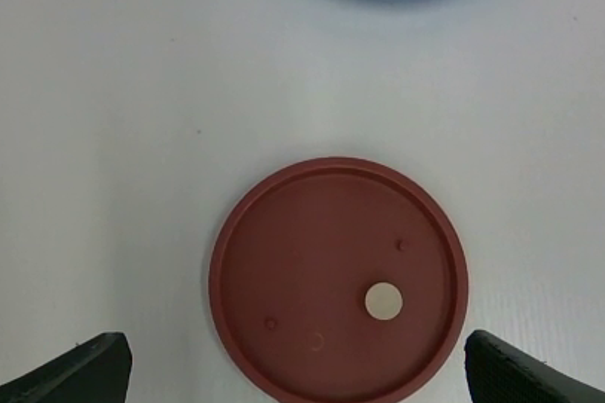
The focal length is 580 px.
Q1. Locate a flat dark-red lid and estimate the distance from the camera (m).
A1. (311, 256), 0.330 m

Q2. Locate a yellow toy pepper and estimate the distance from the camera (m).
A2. No yellow toy pepper visible

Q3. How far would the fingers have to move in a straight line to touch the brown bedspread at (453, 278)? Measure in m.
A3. Not found

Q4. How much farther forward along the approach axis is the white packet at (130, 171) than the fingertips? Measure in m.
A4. Not in view

